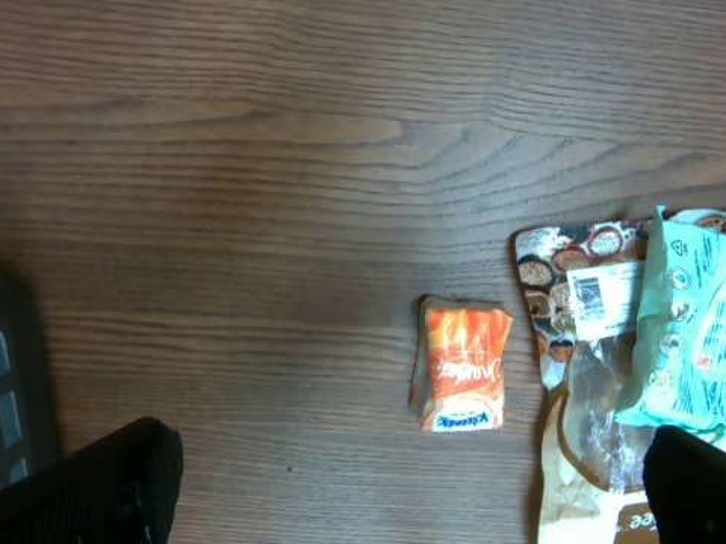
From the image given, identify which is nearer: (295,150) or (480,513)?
(295,150)

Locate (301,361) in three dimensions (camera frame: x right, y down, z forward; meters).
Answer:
(-0.037, 0.055, 0.305)

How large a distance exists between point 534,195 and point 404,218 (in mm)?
80

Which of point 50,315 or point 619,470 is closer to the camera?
point 619,470

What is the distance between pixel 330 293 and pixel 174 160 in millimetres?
117

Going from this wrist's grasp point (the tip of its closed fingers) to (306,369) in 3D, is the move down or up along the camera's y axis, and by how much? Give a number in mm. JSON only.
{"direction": "down", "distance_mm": 26}

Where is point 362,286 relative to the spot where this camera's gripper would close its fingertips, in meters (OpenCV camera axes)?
(-0.008, -0.025, 0.203)

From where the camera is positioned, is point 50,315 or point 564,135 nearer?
point 564,135

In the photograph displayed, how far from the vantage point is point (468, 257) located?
29.4 cm

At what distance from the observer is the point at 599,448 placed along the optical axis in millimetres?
273

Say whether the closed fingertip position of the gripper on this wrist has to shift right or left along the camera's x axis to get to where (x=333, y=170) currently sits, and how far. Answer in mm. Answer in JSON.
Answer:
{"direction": "left", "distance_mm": 25}

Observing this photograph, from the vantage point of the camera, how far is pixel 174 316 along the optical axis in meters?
0.304

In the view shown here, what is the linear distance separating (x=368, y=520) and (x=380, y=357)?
0.111m

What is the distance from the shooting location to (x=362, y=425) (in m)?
0.310

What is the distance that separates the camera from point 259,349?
0.305 metres

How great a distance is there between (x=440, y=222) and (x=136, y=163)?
0.584 feet

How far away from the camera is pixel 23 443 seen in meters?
0.266

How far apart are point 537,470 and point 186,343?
0.236 metres

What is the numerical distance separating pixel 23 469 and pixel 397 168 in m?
0.252

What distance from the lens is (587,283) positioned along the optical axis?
266mm

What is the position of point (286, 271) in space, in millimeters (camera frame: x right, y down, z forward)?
(-45, 0, 298)

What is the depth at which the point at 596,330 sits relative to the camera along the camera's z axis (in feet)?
0.865

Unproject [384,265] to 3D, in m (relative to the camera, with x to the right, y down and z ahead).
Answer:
(0.014, -0.004, 0.296)

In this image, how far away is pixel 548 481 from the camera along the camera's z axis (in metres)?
0.295

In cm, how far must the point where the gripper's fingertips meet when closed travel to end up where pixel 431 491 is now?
24.9
